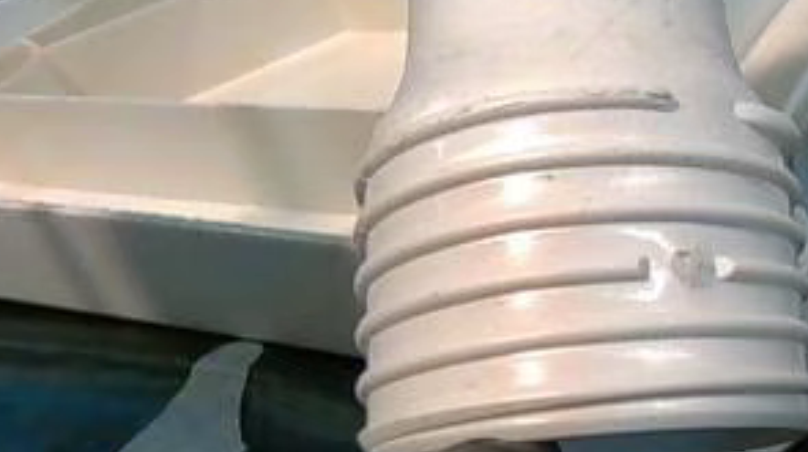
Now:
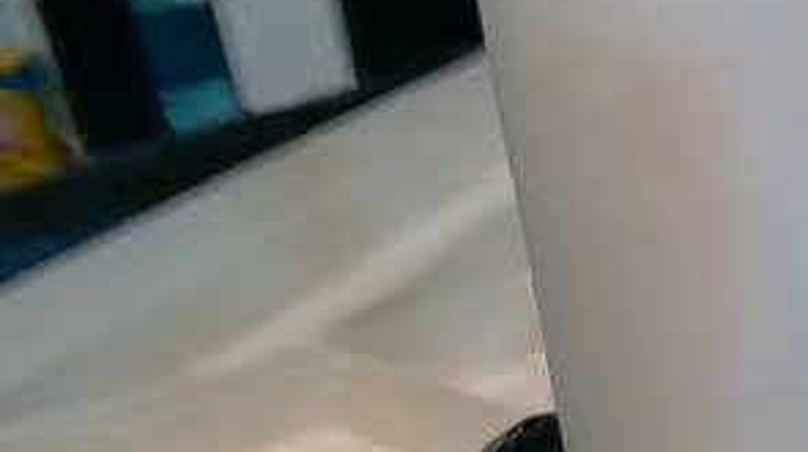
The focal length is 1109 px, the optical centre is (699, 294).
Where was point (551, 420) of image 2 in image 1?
on the gripper
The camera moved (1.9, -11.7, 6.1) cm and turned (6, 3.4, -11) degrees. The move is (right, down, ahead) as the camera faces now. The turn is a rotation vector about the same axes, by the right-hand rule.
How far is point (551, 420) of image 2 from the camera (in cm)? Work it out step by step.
Same point in image 1: it moves with the camera, so can't triangulate
Estimated depth ~ 8.8 cm
